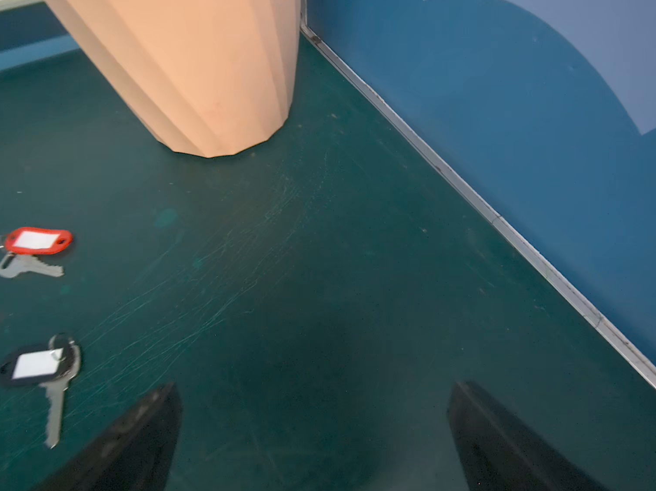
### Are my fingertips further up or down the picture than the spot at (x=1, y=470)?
Up

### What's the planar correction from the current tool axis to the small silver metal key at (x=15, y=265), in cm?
Left by 24.1 cm / down by 3.1 cm

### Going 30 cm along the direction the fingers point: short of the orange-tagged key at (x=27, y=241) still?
No

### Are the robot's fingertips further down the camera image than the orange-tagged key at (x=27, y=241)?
Yes

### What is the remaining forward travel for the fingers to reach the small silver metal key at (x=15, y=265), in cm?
Approx. 14.3 cm

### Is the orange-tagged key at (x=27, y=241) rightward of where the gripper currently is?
No

